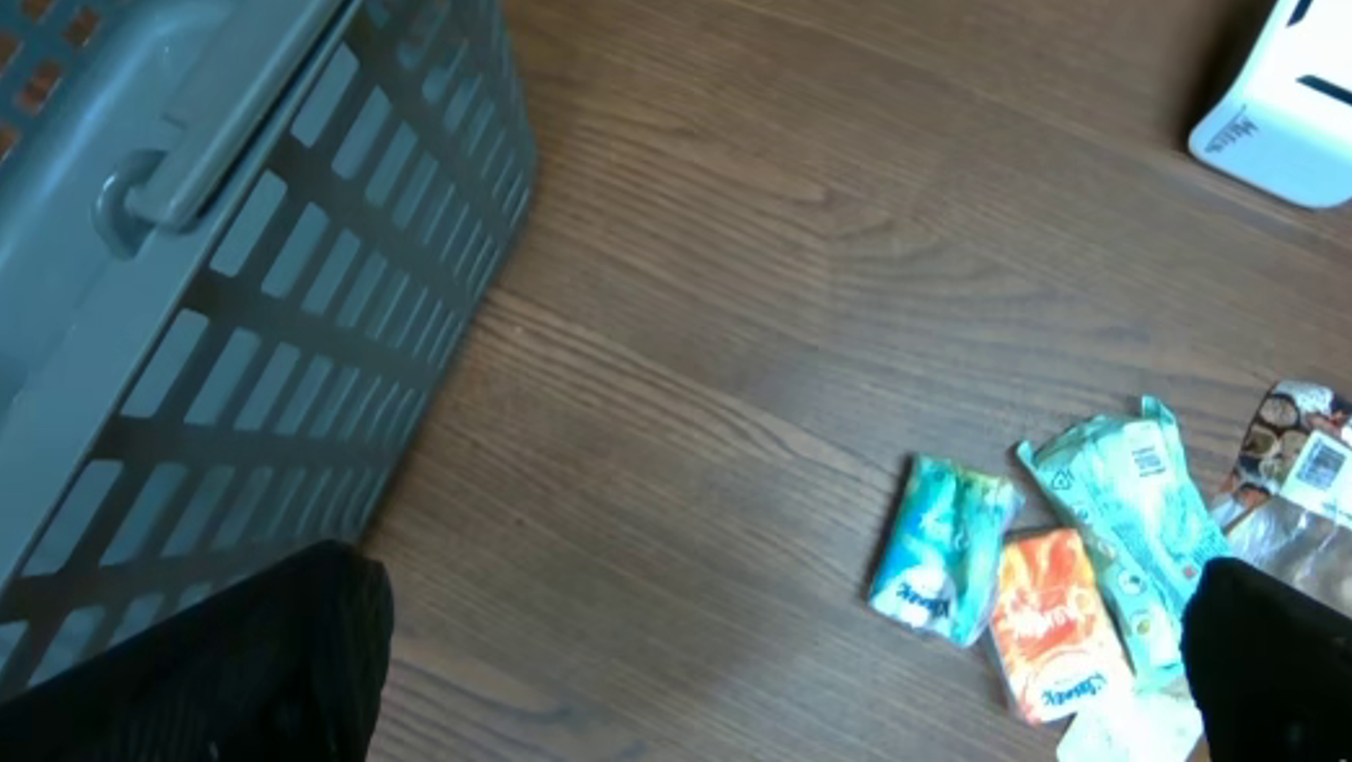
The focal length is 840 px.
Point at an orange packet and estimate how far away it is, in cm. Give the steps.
Position in the image: (1055, 641)
Opposite edges: (994, 645), (1101, 605)
Apparent span = √((1101 − 994)² + (645 − 605)²) = 114 px
Real span ≈ 5.2 cm
Distance from the camera = focal length × real span / apparent span = 840 × 5.2 / 114 = 38.3 cm
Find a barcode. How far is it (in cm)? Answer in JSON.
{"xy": [1322, 465], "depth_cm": 40.4}
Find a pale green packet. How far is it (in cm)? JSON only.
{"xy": [1107, 473], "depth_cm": 40.2}
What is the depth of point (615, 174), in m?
0.454
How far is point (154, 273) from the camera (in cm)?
15.6
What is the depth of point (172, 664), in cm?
6.5
